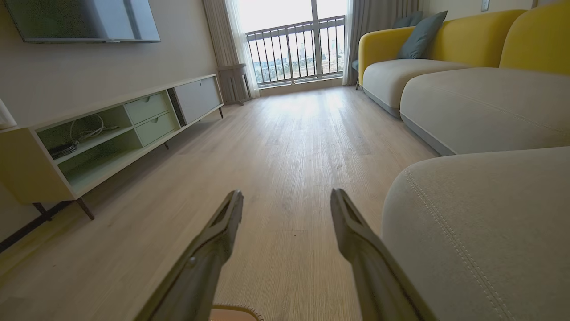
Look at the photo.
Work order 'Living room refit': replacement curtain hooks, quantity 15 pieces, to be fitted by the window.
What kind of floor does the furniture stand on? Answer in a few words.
A light wood-look floor
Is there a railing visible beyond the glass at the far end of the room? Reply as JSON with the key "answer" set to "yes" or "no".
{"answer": "yes"}
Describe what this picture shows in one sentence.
A low view across a living room shows a yellow and grey sofa on the right, a low cabinet under a wall-mounted TV on the left, and a bright window with a railing at the far end, with two gripper fingers in the foreground.
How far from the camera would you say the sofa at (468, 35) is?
~5.0 ft
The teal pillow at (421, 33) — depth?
~6.8 ft
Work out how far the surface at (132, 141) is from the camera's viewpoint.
~4.7 ft
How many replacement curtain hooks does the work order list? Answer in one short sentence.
The work order lists 15 pieces.
